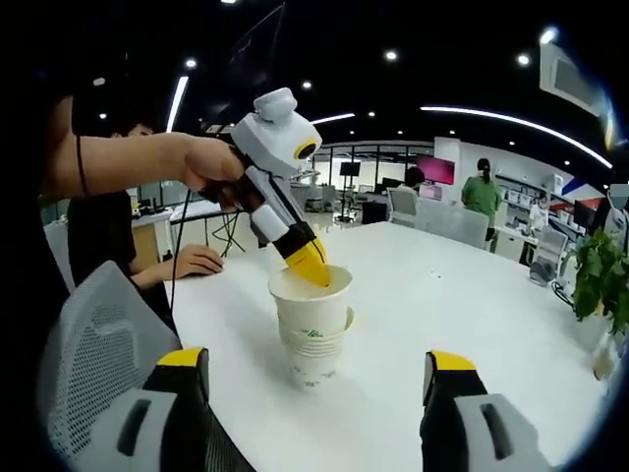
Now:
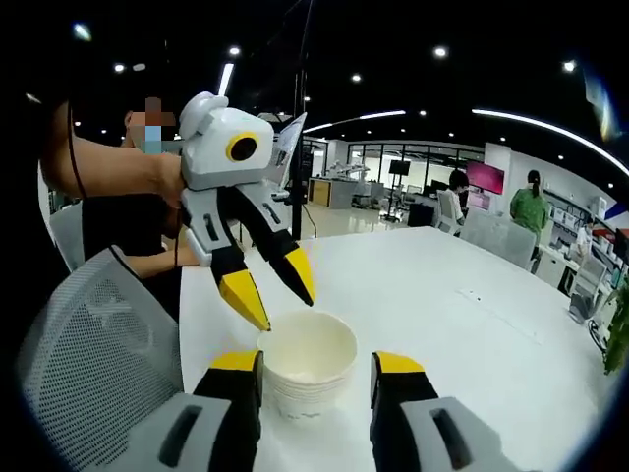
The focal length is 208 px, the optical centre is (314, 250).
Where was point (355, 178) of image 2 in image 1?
[306, 183]
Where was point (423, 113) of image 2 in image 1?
[371, 114]
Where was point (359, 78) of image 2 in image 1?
[309, 85]
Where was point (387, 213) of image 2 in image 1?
[341, 214]
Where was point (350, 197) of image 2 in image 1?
[303, 202]
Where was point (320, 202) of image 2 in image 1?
hidden
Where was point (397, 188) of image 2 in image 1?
[349, 189]
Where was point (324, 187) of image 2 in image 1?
hidden
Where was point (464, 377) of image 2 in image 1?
[443, 337]
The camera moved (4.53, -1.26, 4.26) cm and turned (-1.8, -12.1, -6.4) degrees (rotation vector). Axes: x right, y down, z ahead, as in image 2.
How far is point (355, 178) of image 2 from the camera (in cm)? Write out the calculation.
Match in image 1: (306, 183)
Lens distortion: small
Corrected for the turn = (306, 183) rotated by (1.8, 12.1, 6.4) degrees = (359, 176)
Parallax in x = 359 - 355 = 4 px, too small to triangulate
Estimated depth ≈ 478.6 cm
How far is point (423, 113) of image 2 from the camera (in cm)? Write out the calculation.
Match in image 1: (371, 114)
Lens distortion: too large to triangulate
Estimated depth ≈ 289.3 cm
